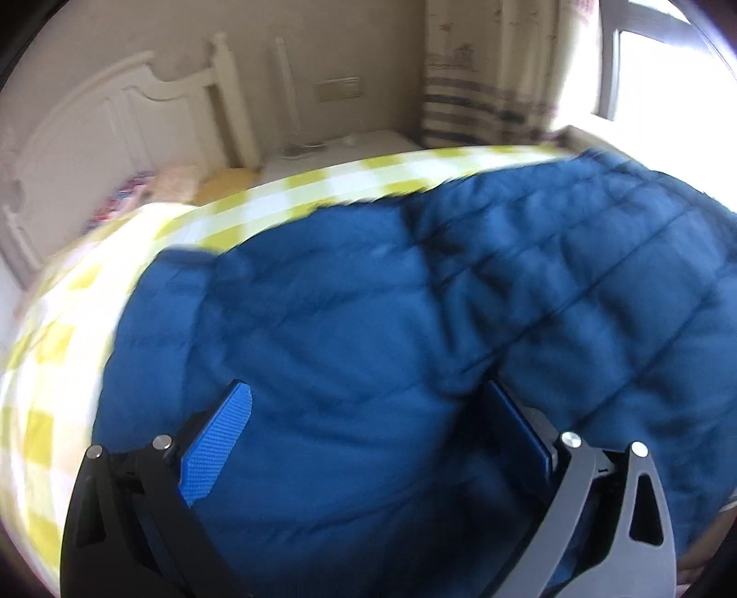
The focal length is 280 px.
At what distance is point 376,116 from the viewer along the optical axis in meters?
0.972

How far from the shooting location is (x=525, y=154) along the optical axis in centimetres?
40.5

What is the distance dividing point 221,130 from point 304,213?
35.29 inches

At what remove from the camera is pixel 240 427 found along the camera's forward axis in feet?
0.323

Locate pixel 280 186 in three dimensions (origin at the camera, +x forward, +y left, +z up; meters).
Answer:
(0.367, 0.121, 0.168)

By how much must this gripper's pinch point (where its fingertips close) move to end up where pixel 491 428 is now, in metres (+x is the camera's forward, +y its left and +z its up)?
(-0.032, -0.051, -0.015)

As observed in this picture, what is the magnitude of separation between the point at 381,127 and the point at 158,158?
927 millimetres

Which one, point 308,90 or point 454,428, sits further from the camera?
point 308,90

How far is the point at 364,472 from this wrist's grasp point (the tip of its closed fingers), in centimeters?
4.6

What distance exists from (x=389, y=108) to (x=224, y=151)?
26.83 inches

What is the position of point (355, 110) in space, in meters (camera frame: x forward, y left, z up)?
(0.938, 0.043, 0.769)

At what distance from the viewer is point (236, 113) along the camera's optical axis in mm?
792

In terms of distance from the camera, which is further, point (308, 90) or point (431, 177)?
point (308, 90)

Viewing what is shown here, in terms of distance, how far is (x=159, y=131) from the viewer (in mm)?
721

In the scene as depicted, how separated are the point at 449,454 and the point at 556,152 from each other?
61.4cm

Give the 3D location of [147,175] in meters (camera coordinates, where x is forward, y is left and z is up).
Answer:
(0.722, 0.793, 0.467)

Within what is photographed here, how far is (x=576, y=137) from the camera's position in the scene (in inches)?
15.76

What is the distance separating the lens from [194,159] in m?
0.861

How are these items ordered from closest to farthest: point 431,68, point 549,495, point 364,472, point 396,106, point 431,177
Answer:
point 549,495 → point 364,472 → point 431,177 → point 431,68 → point 396,106

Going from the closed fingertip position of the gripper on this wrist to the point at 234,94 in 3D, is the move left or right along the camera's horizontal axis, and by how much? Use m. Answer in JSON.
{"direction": "left", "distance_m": 0.473}

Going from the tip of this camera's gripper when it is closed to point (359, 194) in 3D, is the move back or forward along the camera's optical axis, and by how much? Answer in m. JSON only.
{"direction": "forward", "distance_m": 0.191}

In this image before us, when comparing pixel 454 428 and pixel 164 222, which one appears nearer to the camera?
pixel 454 428

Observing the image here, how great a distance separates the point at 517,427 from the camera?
0.256 ft

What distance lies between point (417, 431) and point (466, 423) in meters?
0.021

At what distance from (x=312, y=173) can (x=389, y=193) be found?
138mm

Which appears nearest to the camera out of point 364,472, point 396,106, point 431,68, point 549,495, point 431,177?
point 549,495

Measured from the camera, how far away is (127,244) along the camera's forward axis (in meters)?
0.301
